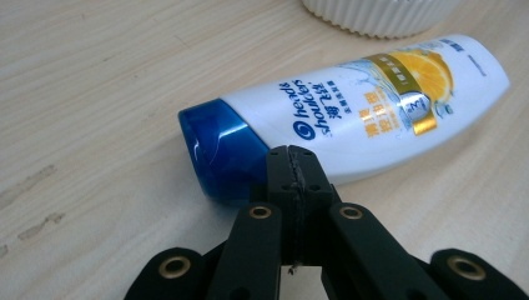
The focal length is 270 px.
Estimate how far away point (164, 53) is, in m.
0.182
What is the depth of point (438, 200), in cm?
13.9
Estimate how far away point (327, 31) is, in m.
0.202
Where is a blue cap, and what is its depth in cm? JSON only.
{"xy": [228, 150], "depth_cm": 11.4}
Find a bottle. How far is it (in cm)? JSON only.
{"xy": [368, 110], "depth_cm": 12.3}
